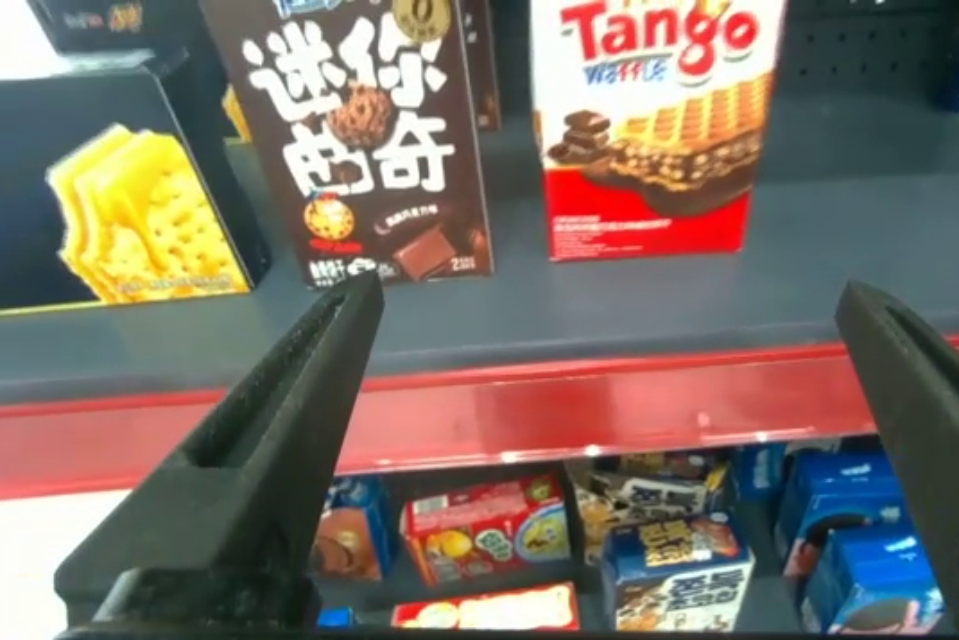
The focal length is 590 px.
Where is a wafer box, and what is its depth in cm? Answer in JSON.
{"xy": [653, 117], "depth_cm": 25.3}
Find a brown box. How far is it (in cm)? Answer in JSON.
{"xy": [357, 133], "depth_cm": 23.7}
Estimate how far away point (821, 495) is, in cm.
52.4
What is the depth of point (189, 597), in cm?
6.2
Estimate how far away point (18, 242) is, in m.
0.26
